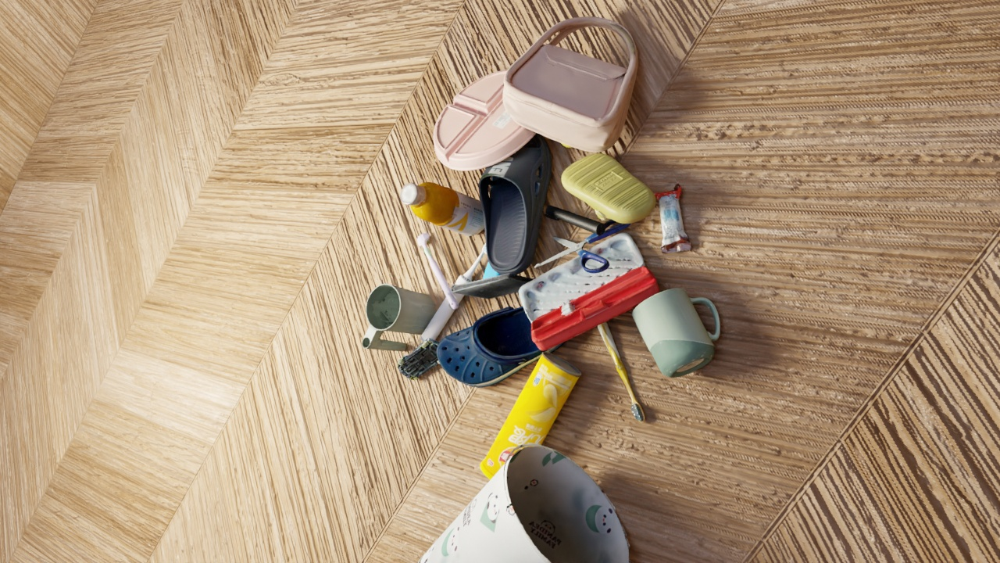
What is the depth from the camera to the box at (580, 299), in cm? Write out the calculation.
Edges: (530, 334), (648, 269)
Actual size parallel to the image plane ≈ 20.5 cm
Size in the image = √((648 − 530)² + (334 − 269)²) = 135 px
Focal length ≈ 720 px
Distance = focal length × actual size ÷ size in the image = 720 × 20.5 ÷ 135 = 109.3 cm
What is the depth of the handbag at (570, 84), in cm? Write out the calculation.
Edges: (503, 80), (635, 80)
Actual size parallel to the image plane ≈ 21.2 cm
Size in the image = 635 − 503 = 132 px
Distance = focal length × actual size ÷ size in the image = 720 × 21.2 ÷ 132 = 115.6 cm
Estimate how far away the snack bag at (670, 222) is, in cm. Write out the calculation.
Edges: (667, 191), (676, 252)
Actual size parallel to the image plane ≈ 9.3 cm
Size in the image = √((676 − 667)² + (252 − 191)²) = 62 px
Distance = focal length × actual size ÷ size in the image = 720 × 9.3 ÷ 62 = 108.0 cm
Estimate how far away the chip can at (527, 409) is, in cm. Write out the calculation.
Edges: (559, 357), (490, 478)
Actual size parallel to the image plane ≈ 21.9 cm
Size in the image = √((559 − 490)² + (478 − 357)²) = 139 px
Distance = focal length × actual size ÷ size in the image = 720 × 21.9 ÷ 139 = 113.4 cm
